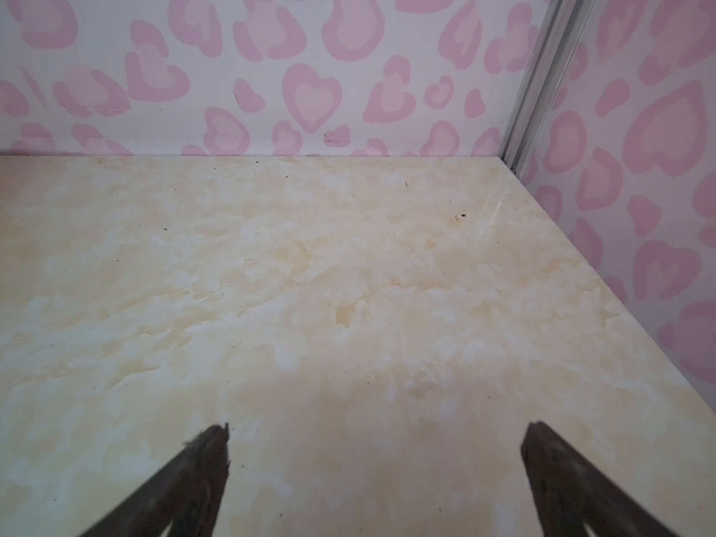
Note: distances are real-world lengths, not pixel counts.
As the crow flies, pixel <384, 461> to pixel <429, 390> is 5.0 centimeters.
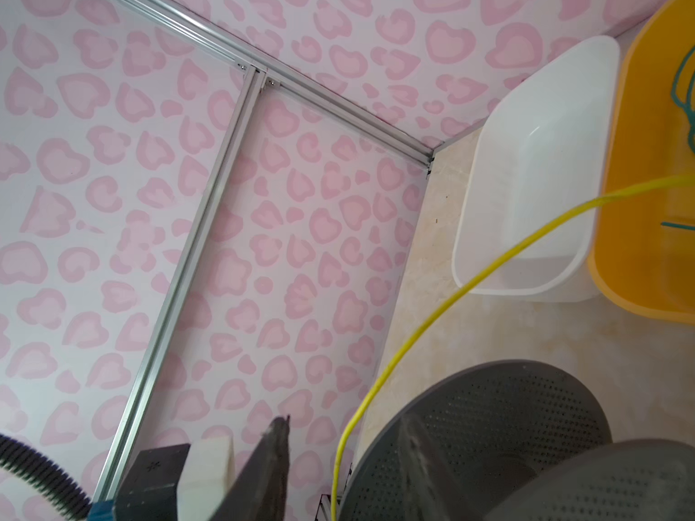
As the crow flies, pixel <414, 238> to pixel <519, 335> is 30.1 centimeters.
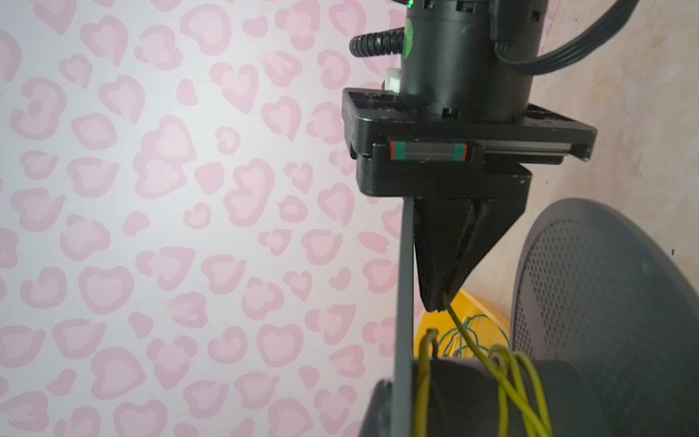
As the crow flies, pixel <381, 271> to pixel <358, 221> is 8.9 centimeters.
